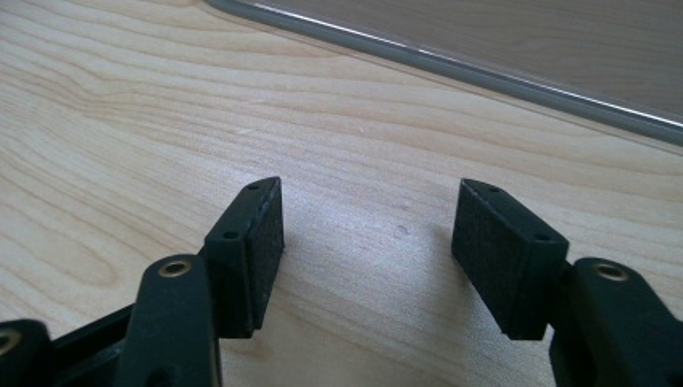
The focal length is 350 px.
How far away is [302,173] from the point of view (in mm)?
120

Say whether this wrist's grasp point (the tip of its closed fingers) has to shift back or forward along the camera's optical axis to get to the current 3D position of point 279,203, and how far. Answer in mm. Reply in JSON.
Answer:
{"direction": "back", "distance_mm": 21}

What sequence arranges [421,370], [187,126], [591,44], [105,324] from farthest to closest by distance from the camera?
[591,44]
[187,126]
[421,370]
[105,324]

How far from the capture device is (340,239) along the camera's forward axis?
108 millimetres

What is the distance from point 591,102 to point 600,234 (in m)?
0.057

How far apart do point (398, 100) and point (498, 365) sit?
0.095 m

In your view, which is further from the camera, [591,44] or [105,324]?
[591,44]

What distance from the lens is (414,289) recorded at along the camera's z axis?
0.330 feet

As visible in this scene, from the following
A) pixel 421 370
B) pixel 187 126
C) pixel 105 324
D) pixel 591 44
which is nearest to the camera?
pixel 105 324

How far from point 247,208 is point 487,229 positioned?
53 millimetres

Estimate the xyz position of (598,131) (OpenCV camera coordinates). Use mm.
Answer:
(96, -23, 130)

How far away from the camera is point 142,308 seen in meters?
0.051

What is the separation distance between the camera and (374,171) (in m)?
0.121

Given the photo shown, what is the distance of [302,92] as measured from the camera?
0.139 meters

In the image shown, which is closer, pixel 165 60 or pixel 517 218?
pixel 517 218

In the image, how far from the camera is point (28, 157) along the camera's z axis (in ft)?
0.404

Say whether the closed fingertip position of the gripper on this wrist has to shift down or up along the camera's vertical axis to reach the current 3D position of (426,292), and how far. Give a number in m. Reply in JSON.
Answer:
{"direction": "down", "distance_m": 0.022}

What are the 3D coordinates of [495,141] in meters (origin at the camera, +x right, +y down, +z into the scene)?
(0.056, -0.019, 0.127)

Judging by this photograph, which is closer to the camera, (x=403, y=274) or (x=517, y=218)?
(x=517, y=218)

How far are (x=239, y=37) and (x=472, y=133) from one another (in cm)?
10.8

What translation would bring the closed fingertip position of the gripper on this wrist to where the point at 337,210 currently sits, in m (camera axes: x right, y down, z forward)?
(-0.010, -0.001, 0.001)

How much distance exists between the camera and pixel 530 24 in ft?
0.520

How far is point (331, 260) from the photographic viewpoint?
0.344 feet

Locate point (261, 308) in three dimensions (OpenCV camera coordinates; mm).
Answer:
(-16, 24, 72)

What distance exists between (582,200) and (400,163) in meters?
0.061

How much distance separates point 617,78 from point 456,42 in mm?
66

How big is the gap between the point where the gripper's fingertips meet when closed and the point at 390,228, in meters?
0.008
